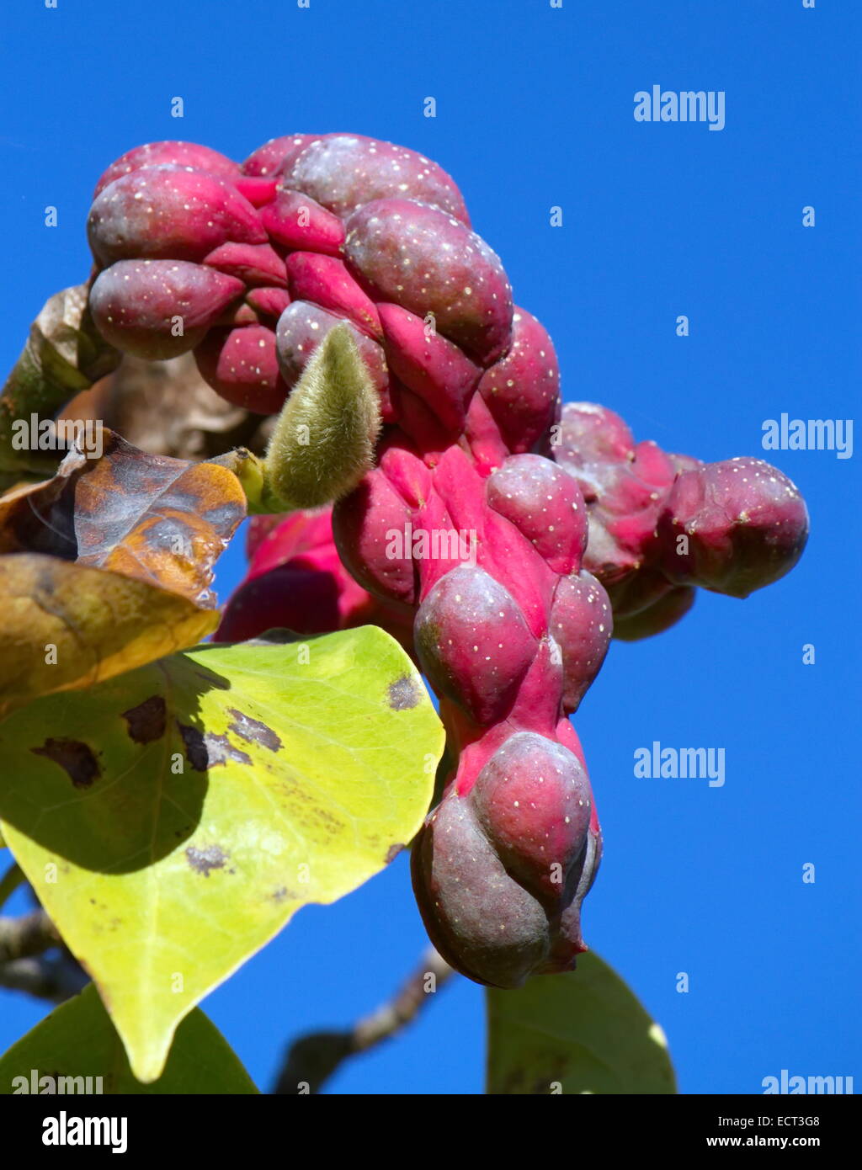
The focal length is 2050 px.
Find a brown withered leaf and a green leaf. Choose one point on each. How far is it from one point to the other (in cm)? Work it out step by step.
Brown withered leaf: at (170, 410), depth ≈ 22.7 cm
Green leaf: at (576, 1037), depth ≈ 20.9 cm
Offset across the image ≈ 7.9 cm
Depth offset = 22.7 - 20.9 = 1.8 cm
Total distance = √(offset across the image² + depth offset²) = √(7.9² + 1.8²) = 8.1 cm
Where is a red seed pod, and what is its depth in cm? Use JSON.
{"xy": [369, 174], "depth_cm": 17.2}
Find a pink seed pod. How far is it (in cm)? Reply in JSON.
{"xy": [475, 901], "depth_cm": 15.4}
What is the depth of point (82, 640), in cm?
14.1
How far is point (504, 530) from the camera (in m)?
0.164
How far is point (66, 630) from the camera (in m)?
0.140
